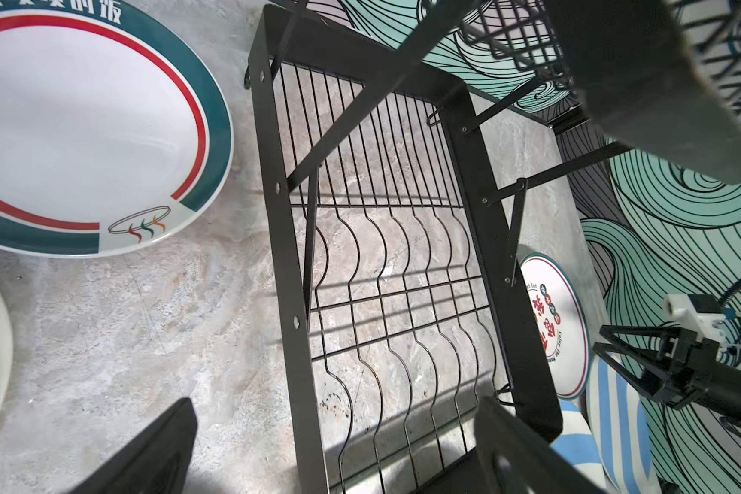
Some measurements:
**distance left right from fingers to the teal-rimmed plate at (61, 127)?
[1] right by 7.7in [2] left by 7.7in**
[2]

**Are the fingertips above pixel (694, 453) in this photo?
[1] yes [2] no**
[1]

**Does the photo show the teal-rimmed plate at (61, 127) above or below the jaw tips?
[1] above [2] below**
[1]

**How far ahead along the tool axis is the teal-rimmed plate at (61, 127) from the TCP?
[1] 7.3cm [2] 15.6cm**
[2]

